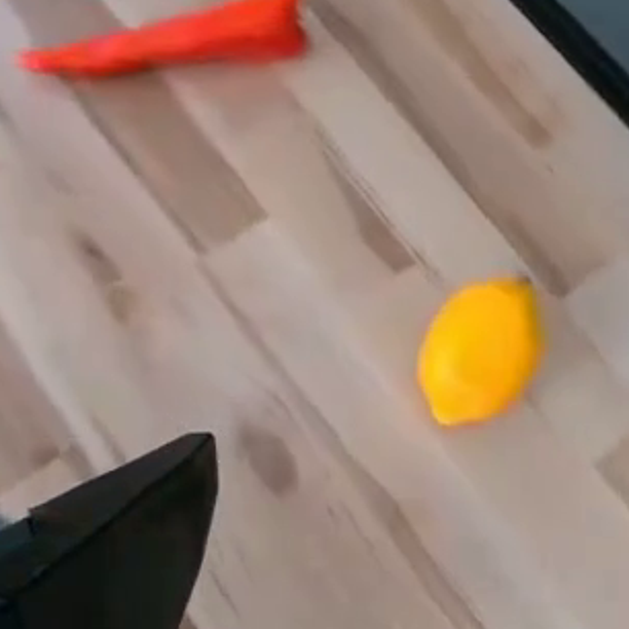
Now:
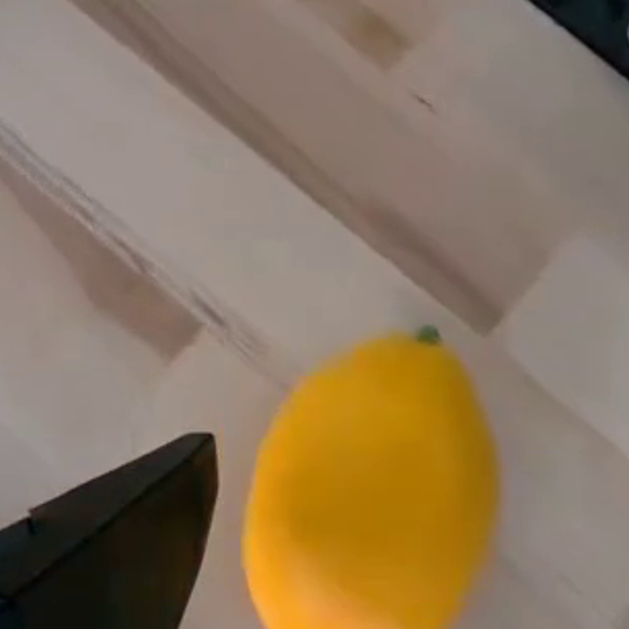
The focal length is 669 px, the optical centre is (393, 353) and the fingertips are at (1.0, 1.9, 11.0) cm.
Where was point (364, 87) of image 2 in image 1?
[521, 157]
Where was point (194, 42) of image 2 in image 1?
[436, 119]
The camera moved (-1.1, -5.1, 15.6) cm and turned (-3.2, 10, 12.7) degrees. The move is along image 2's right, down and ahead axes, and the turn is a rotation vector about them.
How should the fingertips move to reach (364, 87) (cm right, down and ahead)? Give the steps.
Same point in image 1: (521, 157)
Lens distortion: small
Corrected for the turn = (521, 157) rotated by (3.2, -10, -12.7) degrees = (355, 108)
Shift in y = 108 - 87 = 21 px
Pixels from centre = 108 - 353 = -245 px
Depth = (focal length * move down - pixels from centre * move ahead) / shift = (669 * (-5.1) - (-245) * 15.6) / 21 = (-3411.9 - (-3822)) / 21 = 410.1 / 21 = 19.5 cm
Right of the camera = (x - centre x) * depth / focal length = (364 - 393) * 19.5 / 669 = -0.8 cm
Down from the camera = (y - centre y) * depth / focal length = (87 - 353) * 19.5 / 669 = -7.8 cm
Offset = (right, down, depth) - fingertips = (-0.8, -7.8, 19.5) - (1.0, 1.9, 11.0) = (-1.8, -9.7, 8.5) cm
Between the fingers? no
